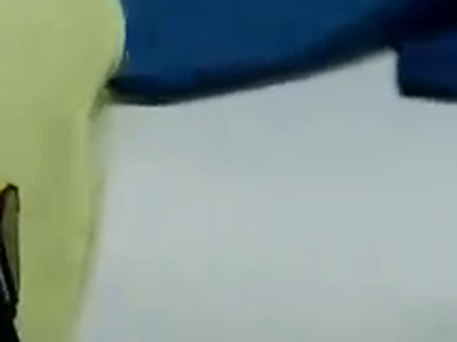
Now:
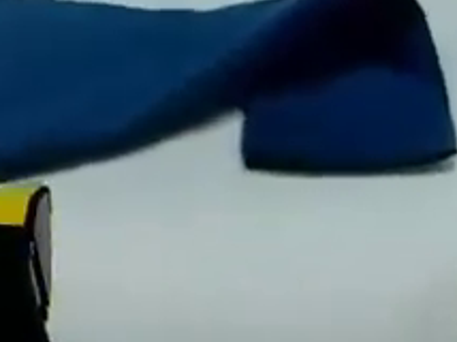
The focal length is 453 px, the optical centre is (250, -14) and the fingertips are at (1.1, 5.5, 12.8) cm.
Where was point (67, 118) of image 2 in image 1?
[230, 50]
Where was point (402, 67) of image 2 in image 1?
out of view
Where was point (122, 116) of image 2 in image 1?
[284, 50]
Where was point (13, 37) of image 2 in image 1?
out of view
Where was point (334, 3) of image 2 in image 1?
out of view
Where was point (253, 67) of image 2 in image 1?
[404, 15]
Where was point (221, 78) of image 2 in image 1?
[374, 22]
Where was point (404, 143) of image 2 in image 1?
out of view
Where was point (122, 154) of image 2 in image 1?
[286, 81]
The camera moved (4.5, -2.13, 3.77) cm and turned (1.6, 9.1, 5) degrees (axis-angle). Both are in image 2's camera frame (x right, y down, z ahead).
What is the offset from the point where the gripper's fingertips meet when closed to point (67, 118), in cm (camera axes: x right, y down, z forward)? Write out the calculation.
In image 1: (230, 50)
Lens distortion: too large to triangulate
Estimated depth: about 20.9 cm
Right of the camera: about -9.3 cm
Down from the camera: about 6.7 cm
Offset = (right, down, depth) - fingertips = (-9.3, 6.7, 20.9) - (1.1, 5.5, 12.8) = (-10.4, 1.2, 8.1) cm
Between the fingers? no
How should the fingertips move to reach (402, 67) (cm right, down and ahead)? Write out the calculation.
In image 1: out of view, so can't triangulate
Estimated depth: about 19.2 cm
Right of the camera: about 6.8 cm
Down from the camera: about 3.6 cm
Offset = (right, down, depth) - fingertips = (6.8, 3.6, 19.2) - (1.1, 5.5, 12.8) = (5.7, -1.9, 6.4) cm
Between the fingers? no
